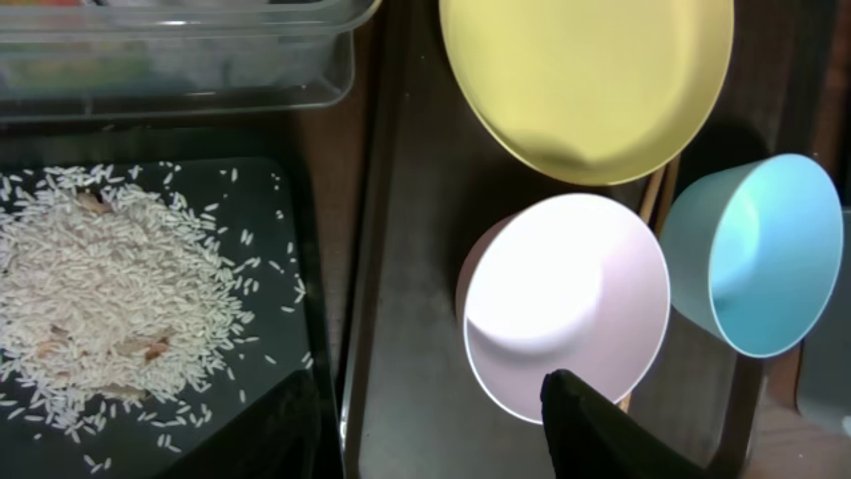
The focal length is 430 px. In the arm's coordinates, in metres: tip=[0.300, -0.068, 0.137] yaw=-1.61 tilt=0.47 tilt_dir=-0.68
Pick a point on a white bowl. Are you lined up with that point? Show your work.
White bowl: at (563, 293)
Going straight down, the gripper lands at: (349, 280)
Offset right in the picture: about 0.133 m
Offset up in the picture: about -0.014 m
Picture right, in the arm's axes = (cos(yaw), sin(yaw)) = (cos(-1.61), sin(-1.61)) = (-0.039, -0.999)
Picture up, in the arm's axes = (-sin(yaw), cos(yaw)) = (0.999, -0.039)
Move = offset right * picture right + offset up * picture up = 0.133 * (-0.039, -0.999) + (-0.014) * (0.999, -0.039) = (-0.019, -0.132) m
Target = tip + move = (0.300, -0.068) + (-0.019, -0.132) = (0.281, -0.200) m
Length of the move = sqrt((-0.019)^2 + (-0.132)^2) = 0.133 m
Lined up (within 0.02 m)? 0.133 >= 0.02, so no
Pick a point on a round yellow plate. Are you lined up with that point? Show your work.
Round yellow plate: at (589, 75)
Going straight down, the gripper lands at: (349, 280)
Offset right in the picture: about 0.143 m
Offset up in the picture: about 0.120 m
Picture right, in the arm's axes = (cos(yaw), sin(yaw)) = (cos(-1.61), sin(-1.61)) = (-0.039, -0.999)
Picture up, in the arm's axes = (-sin(yaw), cos(yaw)) = (0.999, -0.039)
Move = offset right * picture right + offset up * picture up = 0.143 * (-0.039, -0.999) + 0.120 * (0.999, -0.039) = (0.114, -0.148) m
Target = tip + move = (0.300, -0.068) + (0.114, -0.148) = (0.414, -0.216) m
Length of the move = sqrt(0.114^2 + (-0.148)^2) = 0.187 m
Lined up (within 0.02 m)? 0.187 >= 0.02, so no
